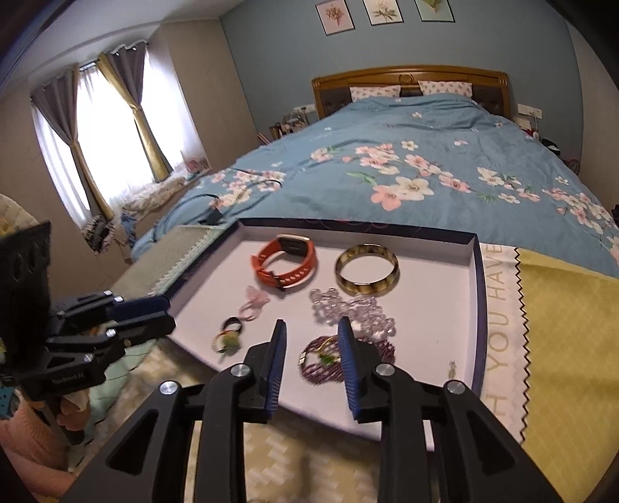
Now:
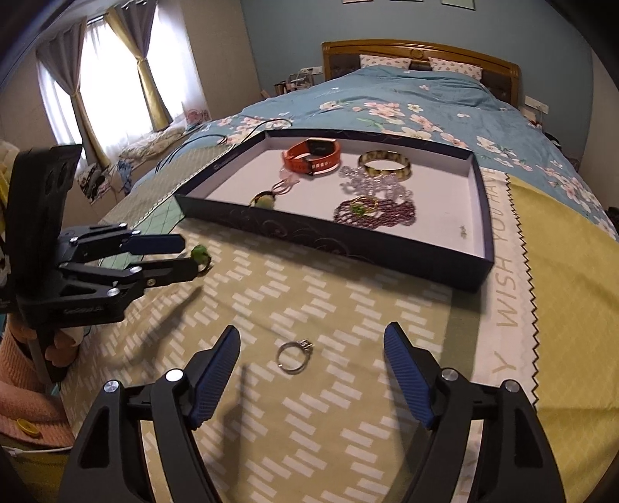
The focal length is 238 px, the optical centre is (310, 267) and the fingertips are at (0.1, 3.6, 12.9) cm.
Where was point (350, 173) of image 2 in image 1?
[320, 300]
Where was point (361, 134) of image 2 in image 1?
[341, 223]
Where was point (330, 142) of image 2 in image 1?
[304, 242]
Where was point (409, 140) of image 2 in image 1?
[397, 227]
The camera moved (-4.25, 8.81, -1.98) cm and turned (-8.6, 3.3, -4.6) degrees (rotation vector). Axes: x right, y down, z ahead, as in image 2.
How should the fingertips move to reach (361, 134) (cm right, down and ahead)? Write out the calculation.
In image 1: (341, 223)
Lens distortion: too large to triangulate
Depth: about 26.6 cm
Right of the camera: about 6.5 cm
Down from the camera: about -17.2 cm
Offset = (right, down, depth) - fingertips = (6.5, -17.2, 26.6) - (0.1, 3.6, 12.9) = (6.4, -20.8, 13.7) cm
Would the fingertips close on that exact spot? no
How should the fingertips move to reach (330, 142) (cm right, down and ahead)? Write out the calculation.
In image 1: (304, 242)
Lens distortion: too large to triangulate
Depth: about 26.2 cm
Right of the camera: about 2.5 cm
Down from the camera: about -15.3 cm
Offset = (right, down, depth) - fingertips = (2.5, -15.3, 26.2) - (0.1, 3.6, 12.9) = (2.4, -18.9, 13.3) cm
Would the fingertips close on that exact spot? no
